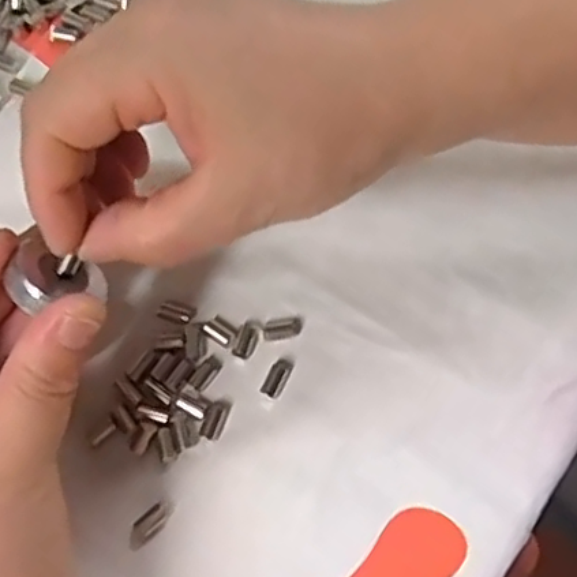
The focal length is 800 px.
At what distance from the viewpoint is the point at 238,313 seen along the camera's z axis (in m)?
0.28

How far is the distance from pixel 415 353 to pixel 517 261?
0.05m

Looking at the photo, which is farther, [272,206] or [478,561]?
[478,561]

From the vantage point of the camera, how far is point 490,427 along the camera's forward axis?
0.27 m

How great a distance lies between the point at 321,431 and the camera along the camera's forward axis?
10.40 inches

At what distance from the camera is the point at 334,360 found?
0.27 meters

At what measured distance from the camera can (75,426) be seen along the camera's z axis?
0.27 metres

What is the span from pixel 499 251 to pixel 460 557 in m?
0.10

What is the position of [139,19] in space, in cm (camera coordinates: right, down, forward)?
(-3.6, -6.5, 19.0)

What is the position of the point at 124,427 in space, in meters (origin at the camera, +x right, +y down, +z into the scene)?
(-0.054, 0.046, 0.266)

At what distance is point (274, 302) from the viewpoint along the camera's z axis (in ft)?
0.91

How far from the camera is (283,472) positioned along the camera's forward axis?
0.862 ft

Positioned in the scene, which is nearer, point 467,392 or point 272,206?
point 272,206

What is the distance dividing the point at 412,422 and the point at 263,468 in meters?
0.05

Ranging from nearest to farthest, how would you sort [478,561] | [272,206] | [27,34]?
[272,206]
[478,561]
[27,34]

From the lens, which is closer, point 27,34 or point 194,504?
point 194,504

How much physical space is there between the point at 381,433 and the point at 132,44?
0.14 metres

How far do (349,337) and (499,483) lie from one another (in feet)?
0.21

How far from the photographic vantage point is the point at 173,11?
191 mm

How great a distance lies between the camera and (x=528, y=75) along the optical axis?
0.714ft

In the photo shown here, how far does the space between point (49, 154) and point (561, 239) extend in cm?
17.2

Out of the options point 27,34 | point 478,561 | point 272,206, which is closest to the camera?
point 272,206

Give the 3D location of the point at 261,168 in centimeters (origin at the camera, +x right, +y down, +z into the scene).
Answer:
(-0.7, -3.0, 20.2)
